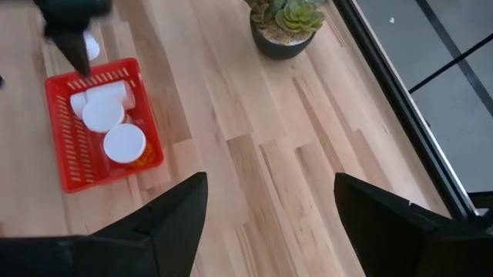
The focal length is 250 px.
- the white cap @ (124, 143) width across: 4.6 centimetres
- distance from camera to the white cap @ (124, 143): 28.3 centimetres
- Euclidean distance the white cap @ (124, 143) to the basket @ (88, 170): 8.6 centimetres
